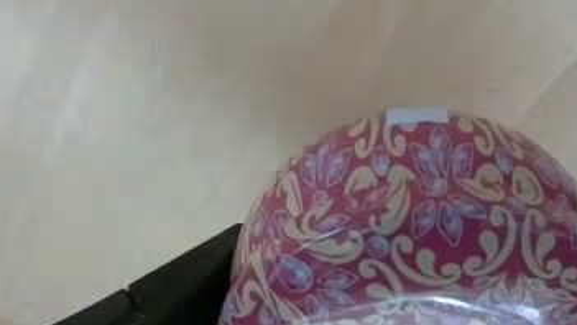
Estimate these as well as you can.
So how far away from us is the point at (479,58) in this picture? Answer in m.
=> 0.110 metres.
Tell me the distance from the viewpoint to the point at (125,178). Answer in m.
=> 0.136 metres.
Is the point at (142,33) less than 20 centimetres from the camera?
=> Yes.
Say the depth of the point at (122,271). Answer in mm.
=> 151 millimetres.
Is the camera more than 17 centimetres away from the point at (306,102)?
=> No.
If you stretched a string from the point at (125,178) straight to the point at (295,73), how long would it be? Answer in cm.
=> 5.1 centimetres.
